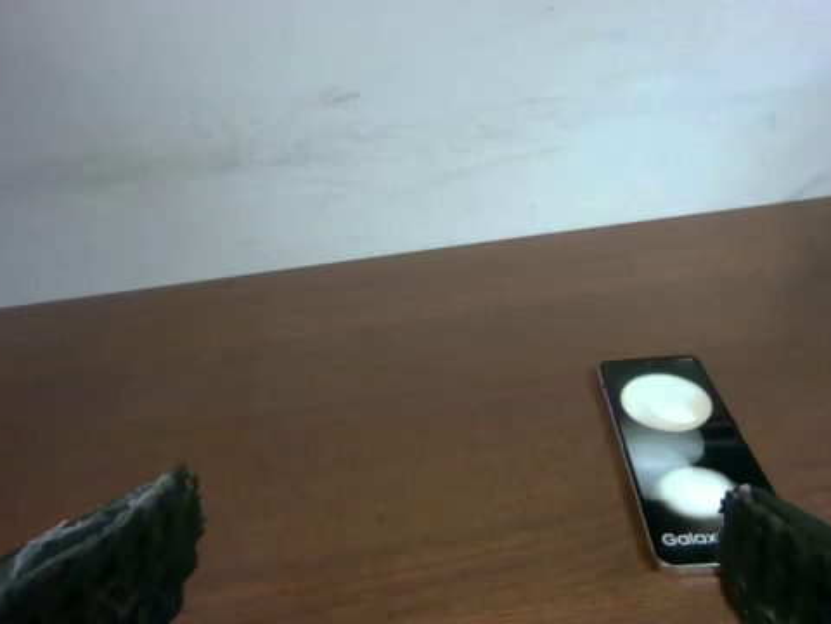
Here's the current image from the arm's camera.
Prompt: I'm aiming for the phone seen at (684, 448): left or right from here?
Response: Right for the phone seen at (684, 448).

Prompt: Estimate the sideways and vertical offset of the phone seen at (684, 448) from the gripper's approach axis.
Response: It's 0.124 metres to the right and 0.141 metres down in the gripper's frame.

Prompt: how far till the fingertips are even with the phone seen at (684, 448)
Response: It's 0.188 metres.

